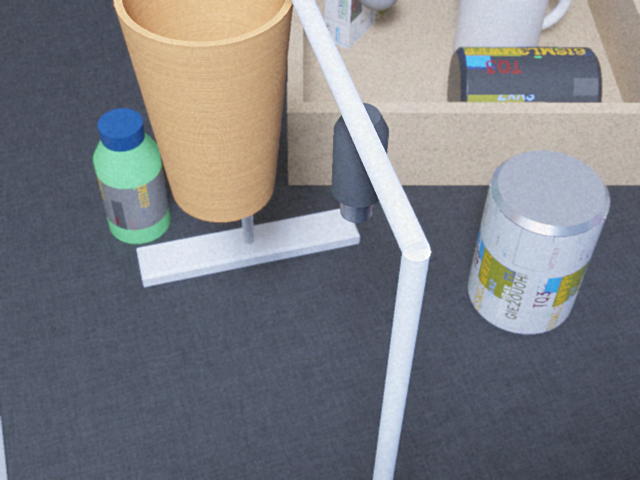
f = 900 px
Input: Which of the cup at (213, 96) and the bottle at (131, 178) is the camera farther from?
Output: bottle
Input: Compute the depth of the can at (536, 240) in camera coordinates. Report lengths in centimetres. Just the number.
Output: 54.4
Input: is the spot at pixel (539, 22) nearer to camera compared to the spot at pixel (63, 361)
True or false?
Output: false
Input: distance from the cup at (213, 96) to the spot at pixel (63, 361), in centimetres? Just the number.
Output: 30.9
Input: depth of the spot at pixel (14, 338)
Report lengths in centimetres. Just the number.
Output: 61.1
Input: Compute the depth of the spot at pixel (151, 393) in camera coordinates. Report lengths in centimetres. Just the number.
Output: 58.4
